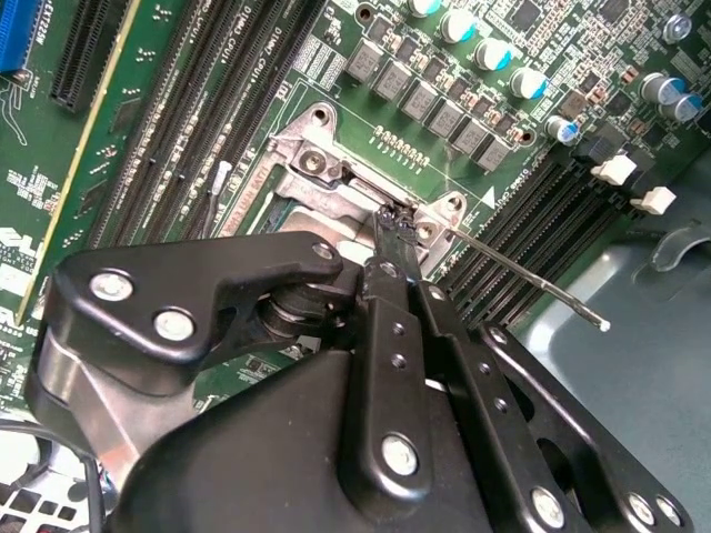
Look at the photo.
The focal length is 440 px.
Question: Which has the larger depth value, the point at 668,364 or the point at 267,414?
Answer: point at 668,364

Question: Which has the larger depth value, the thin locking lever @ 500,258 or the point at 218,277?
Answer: thin locking lever @ 500,258

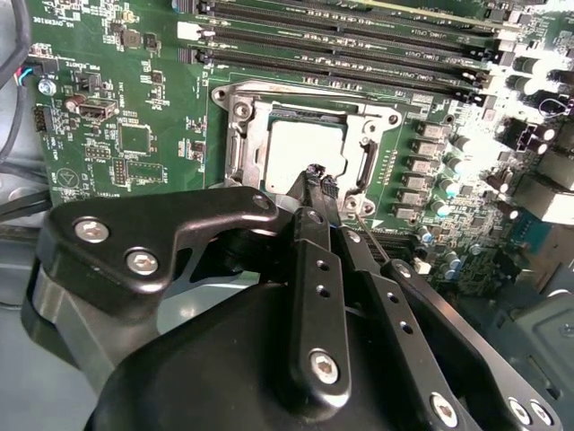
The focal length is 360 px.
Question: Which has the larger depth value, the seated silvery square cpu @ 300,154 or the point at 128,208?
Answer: seated silvery square cpu @ 300,154

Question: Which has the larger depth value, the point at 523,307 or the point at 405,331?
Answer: point at 523,307

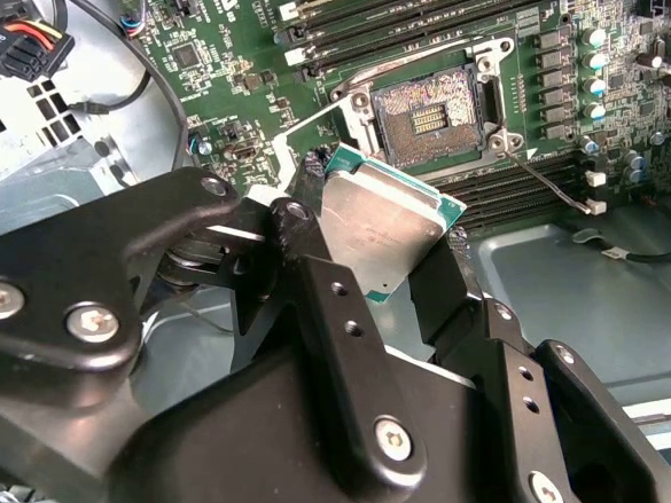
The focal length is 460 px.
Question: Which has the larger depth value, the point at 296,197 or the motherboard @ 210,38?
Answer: motherboard @ 210,38

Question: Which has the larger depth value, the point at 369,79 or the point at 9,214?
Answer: point at 369,79

